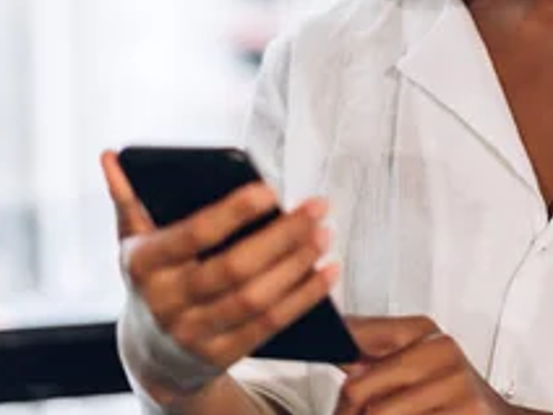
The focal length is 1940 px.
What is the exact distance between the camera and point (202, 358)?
94 centimetres

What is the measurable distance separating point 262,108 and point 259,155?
34 millimetres

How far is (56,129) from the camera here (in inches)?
90.3

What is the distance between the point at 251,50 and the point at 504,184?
836 millimetres

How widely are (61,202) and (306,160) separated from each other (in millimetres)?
889

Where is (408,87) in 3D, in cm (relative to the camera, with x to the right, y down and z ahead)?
(8, -8, 124)

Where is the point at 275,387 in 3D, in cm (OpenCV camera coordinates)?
(0, 11, 124)

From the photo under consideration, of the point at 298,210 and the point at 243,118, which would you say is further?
the point at 243,118

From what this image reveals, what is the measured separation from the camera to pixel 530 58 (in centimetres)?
125

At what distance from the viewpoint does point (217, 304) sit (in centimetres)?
90

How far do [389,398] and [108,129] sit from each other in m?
1.20

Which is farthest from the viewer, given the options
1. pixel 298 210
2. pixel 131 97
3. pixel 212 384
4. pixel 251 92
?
pixel 131 97

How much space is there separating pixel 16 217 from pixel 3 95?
0.18m

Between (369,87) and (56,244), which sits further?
(56,244)

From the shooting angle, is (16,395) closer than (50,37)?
Yes

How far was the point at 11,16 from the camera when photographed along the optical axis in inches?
87.9

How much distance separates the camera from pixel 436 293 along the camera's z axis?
3.90ft

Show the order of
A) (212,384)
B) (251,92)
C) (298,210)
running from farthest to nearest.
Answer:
(251,92)
(212,384)
(298,210)

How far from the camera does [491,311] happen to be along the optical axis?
3.85 ft

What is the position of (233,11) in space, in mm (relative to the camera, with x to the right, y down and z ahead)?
(-43, -195, 1948)

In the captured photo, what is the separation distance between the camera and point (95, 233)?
6.33 feet

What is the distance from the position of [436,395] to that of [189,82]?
102cm

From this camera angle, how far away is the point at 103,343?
144 cm
